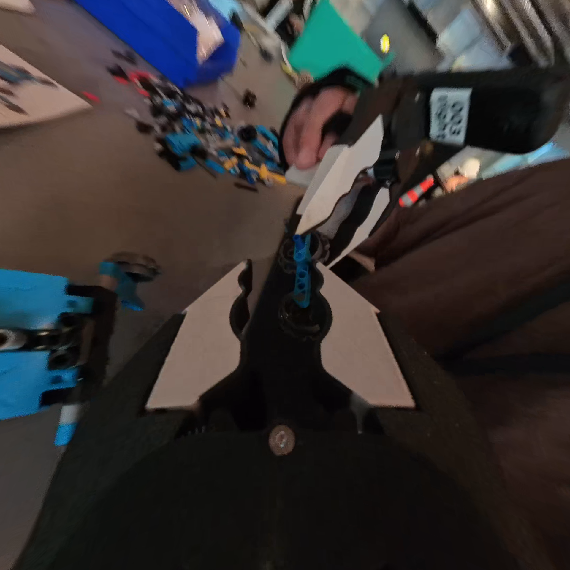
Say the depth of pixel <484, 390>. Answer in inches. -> 8.8
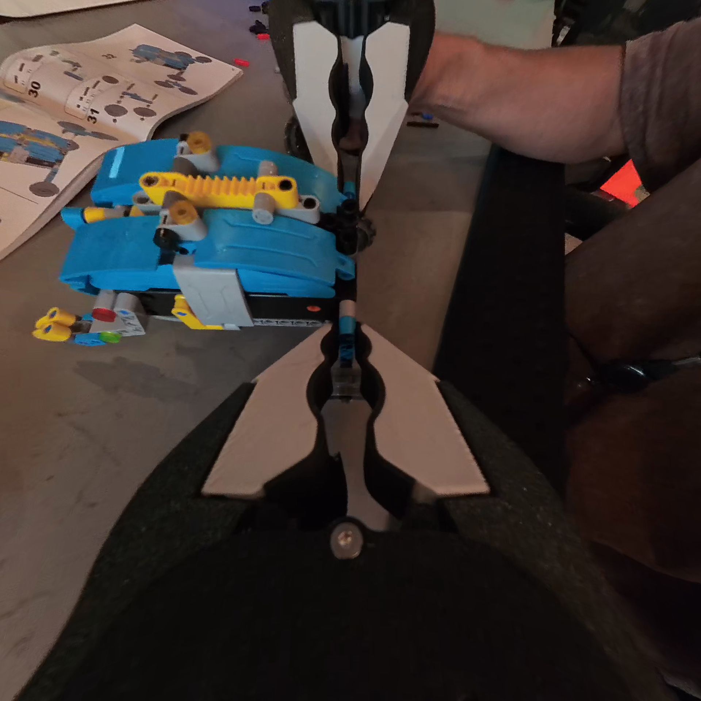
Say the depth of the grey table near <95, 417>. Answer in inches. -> 6.4
